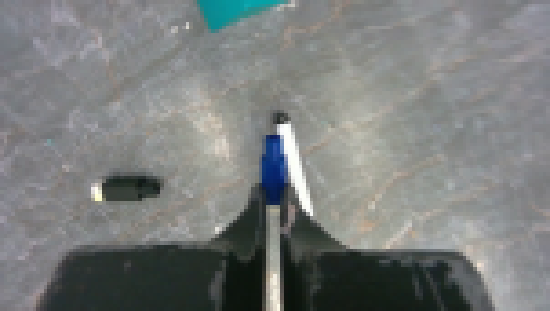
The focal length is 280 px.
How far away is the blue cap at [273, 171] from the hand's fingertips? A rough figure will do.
About 2cm.
